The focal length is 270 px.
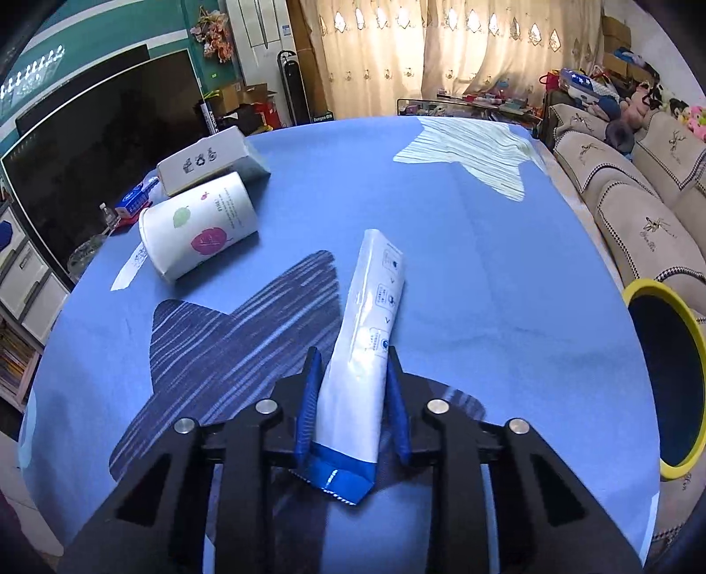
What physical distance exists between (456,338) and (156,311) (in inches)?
8.08

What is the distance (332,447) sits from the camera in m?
0.086

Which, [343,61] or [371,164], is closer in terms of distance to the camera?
[371,164]

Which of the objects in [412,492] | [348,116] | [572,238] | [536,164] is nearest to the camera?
[412,492]

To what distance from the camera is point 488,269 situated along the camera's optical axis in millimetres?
154

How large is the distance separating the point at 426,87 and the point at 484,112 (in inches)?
25.09

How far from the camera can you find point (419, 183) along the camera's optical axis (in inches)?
8.79

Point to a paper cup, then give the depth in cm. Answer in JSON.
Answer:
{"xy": [199, 225], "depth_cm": 16.4}

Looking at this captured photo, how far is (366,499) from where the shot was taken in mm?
86

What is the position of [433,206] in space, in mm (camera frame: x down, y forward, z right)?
(-65, 199, 66)

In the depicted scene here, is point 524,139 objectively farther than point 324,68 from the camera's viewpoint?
No

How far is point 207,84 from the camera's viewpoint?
150.2 cm

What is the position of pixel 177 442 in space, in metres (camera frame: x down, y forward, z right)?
(0.042, 0.054, -0.047)

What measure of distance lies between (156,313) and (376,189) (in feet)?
0.676

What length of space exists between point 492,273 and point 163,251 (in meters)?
0.216

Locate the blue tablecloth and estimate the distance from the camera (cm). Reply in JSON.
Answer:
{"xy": [485, 273], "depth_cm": 15.2}

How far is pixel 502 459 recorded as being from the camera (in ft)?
0.186

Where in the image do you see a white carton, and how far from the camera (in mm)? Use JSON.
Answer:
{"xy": [207, 161], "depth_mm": 169}

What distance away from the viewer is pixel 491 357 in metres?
0.118

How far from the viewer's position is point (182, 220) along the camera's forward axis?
15.8 cm
